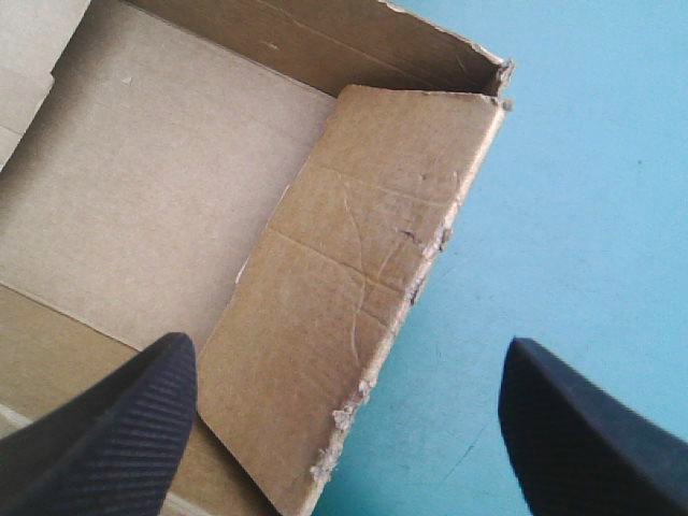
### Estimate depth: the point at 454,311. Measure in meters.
0.307 m

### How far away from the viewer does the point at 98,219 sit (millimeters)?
305 mm

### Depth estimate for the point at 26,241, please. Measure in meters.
0.304 m

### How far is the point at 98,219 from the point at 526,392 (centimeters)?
26.8 cm

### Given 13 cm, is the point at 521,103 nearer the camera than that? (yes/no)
No

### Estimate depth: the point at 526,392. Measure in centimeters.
10.6 cm

